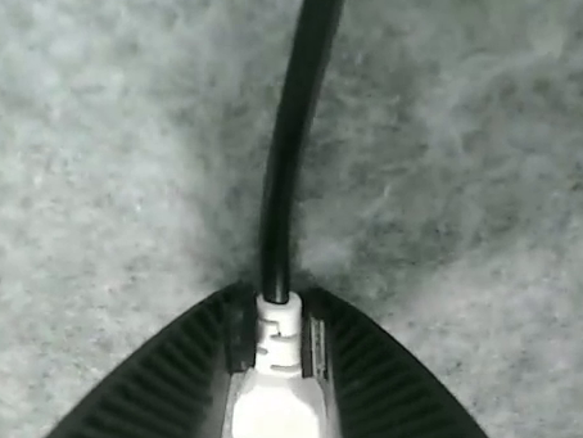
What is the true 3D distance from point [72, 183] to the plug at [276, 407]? about 60 millimeters
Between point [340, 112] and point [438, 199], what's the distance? about 25 millimeters
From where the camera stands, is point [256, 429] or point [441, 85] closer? point [441, 85]
